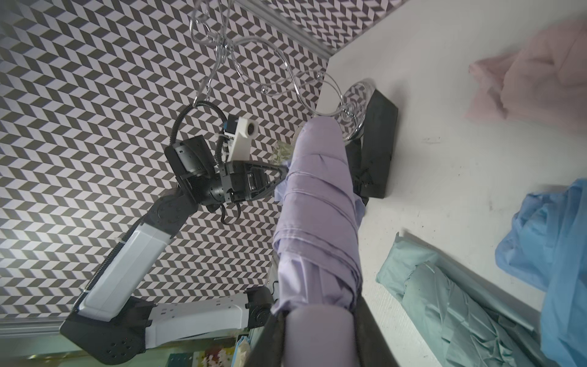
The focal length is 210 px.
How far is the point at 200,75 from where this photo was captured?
60.7 cm

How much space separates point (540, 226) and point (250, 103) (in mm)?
717

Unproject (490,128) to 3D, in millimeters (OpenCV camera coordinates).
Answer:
(227, -71, 250)

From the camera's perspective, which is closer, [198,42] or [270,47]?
[198,42]

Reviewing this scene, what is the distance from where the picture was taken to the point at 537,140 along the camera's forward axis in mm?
212

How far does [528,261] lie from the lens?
0.17m

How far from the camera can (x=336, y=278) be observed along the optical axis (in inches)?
3.20

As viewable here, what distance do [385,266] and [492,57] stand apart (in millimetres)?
299

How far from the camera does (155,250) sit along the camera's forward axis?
1.156ft

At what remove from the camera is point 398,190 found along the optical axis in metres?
0.34

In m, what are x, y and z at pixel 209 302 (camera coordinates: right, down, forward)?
(-0.212, 0.233, 0.454)

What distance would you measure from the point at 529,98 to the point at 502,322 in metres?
0.20

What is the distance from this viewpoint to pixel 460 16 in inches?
12.59

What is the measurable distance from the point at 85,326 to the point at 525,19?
733mm

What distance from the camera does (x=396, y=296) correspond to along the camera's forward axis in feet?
0.96

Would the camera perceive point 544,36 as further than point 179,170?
No

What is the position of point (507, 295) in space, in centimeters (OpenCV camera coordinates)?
(20.5, 10.0, 20.6)

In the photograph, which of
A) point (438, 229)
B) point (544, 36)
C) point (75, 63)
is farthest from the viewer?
point (75, 63)

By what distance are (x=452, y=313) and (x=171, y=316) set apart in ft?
1.55

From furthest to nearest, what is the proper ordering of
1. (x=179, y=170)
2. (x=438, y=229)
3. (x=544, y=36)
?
(x=179, y=170) → (x=438, y=229) → (x=544, y=36)

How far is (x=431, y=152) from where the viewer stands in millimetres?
309

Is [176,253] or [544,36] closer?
[544,36]

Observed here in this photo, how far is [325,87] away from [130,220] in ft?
2.38
